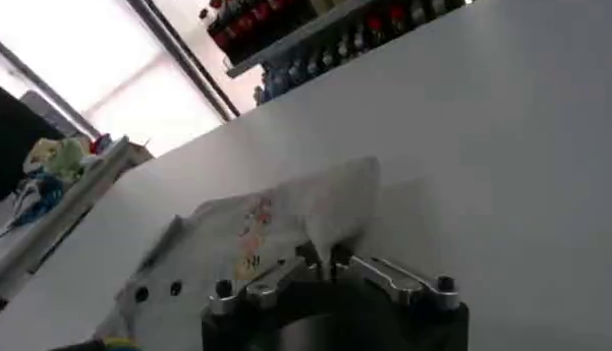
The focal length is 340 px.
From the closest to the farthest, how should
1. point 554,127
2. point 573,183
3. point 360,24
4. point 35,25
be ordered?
point 573,183 → point 554,127 → point 360,24 → point 35,25

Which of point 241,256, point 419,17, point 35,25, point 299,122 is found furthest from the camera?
point 35,25

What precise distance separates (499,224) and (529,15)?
0.871ft

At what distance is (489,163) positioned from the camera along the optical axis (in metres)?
0.23

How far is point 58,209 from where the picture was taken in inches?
42.74

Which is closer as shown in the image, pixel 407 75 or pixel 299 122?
pixel 407 75

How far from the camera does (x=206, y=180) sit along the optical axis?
20.10 inches

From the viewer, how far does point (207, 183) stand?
0.50 meters

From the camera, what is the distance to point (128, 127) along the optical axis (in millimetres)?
2783

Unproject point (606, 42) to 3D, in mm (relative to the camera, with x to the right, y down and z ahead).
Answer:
(231, -103, 253)

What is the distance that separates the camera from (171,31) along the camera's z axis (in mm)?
1292

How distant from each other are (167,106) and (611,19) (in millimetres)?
2628

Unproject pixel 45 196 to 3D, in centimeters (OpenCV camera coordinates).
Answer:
(-85.1, 7.0, 111.2)

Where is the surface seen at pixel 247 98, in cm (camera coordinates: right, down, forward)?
(-38.7, -51.6, 227.4)

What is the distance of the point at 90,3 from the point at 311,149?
240.8cm

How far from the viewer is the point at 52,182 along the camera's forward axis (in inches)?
46.05

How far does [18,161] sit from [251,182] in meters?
1.37

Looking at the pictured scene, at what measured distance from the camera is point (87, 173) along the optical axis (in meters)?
1.19

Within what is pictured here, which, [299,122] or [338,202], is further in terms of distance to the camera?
[299,122]

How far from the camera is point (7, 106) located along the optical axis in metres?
1.33

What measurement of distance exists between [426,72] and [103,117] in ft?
9.85

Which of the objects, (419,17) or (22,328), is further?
(419,17)

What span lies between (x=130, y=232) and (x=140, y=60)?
2153mm
